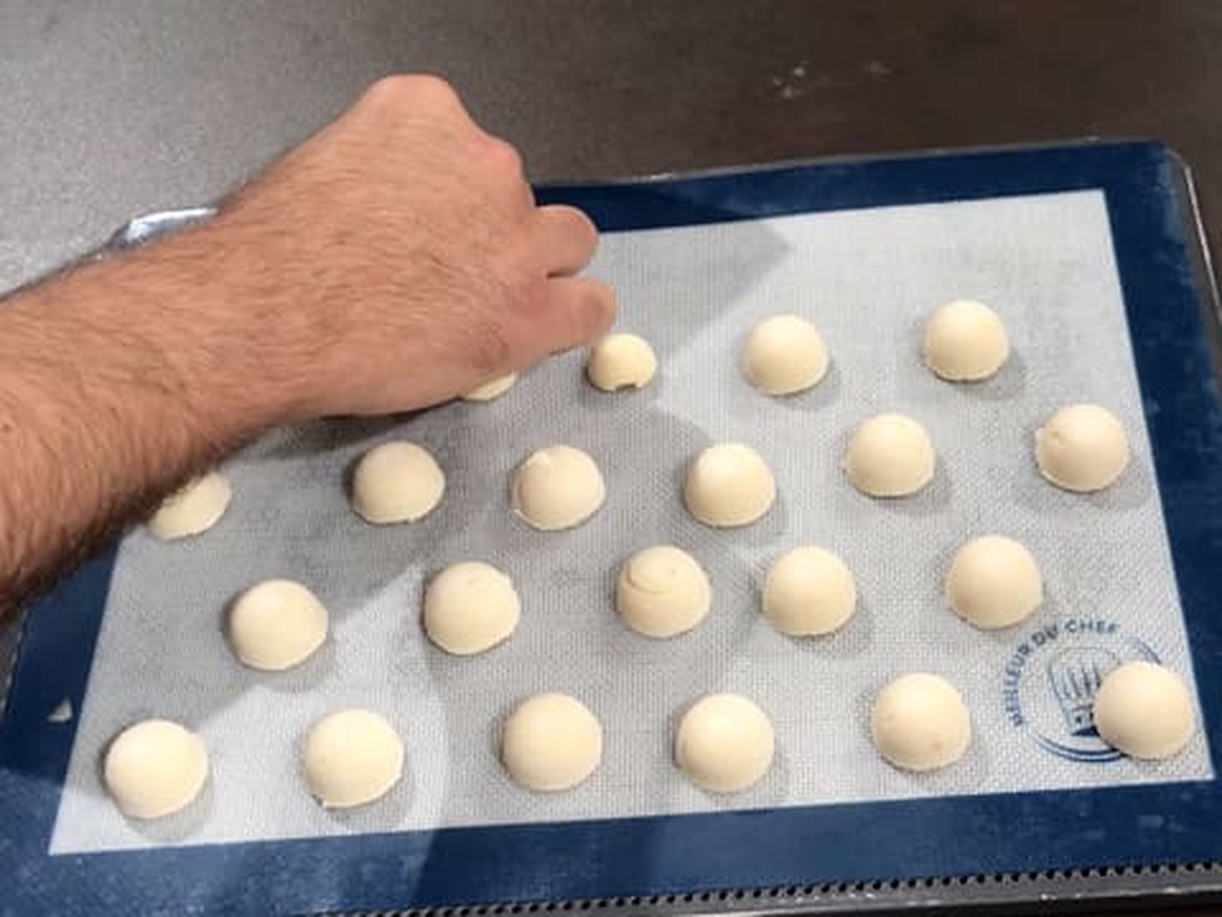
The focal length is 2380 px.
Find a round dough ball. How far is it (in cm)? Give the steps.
Position in the image: (156, 767)
Endpoints: (108, 788), (202, 747)
Size in pixels = sqrt((202 - 108)**2 + (788 - 747)**2) = 103 px
Physical size ~ 3.1 cm
Distance from the camera = focal length * physical size / size in pixels = 2380 * 3.1 / 103 = 71.6 cm
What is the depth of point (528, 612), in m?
0.751
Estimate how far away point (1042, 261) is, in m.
0.800
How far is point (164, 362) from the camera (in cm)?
66.2
